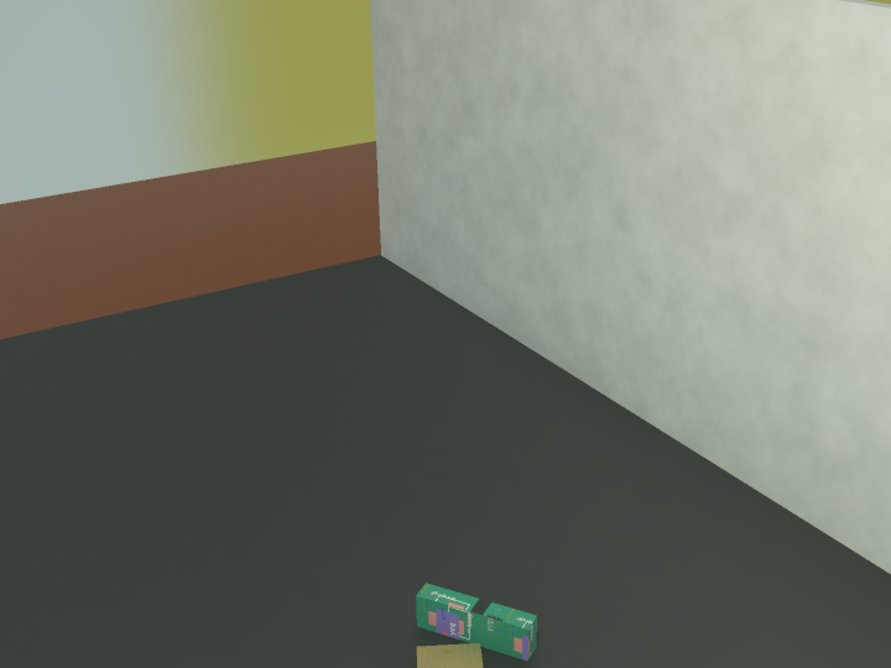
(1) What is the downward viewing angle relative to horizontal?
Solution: 25 degrees
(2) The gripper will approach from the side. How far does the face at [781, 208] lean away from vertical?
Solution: 0 degrees
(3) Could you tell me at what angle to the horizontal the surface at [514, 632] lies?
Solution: 90 degrees
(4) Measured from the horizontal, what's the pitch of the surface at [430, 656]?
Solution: 0 degrees
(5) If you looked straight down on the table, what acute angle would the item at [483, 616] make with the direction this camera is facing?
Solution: 63 degrees
